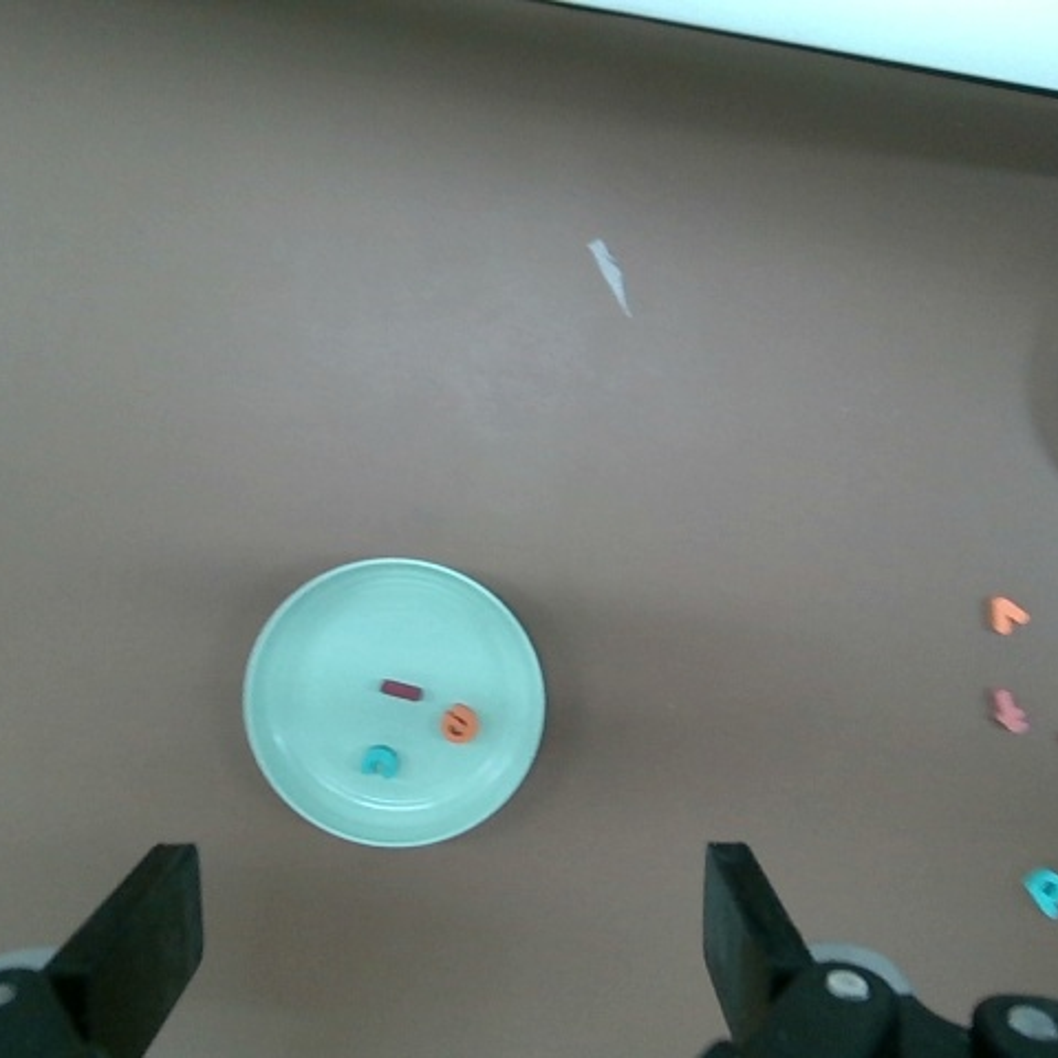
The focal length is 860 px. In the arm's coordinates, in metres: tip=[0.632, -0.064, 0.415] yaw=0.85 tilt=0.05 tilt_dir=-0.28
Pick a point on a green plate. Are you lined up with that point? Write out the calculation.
Green plate: at (373, 622)
Where the gripper would land: (481, 549)
Gap right in the picture ~ -0.075 m
Gap up in the picture ~ -0.048 m
Picture right, in the arm's axes = (cos(yaw), sin(yaw)) = (cos(0.85), sin(0.85)) = (0.660, 0.751)
Picture up, in the arm's axes = (-sin(yaw), cos(yaw)) = (-0.751, 0.660)
Move = gap right * picture right + gap up * picture up = -0.075 * (0.660, 0.751) + (-0.048) * (-0.751, 0.660) = (-0.013, -0.088) m
Goal = tip + move = (0.632, -0.064) + (-0.013, -0.088) = (0.619, -0.152) m
Distance to move = sqrt((-0.013)**2 + (-0.088)**2) = 0.089 m
Lined up (within 0.02 m)? 0.089 >= 0.02, so no
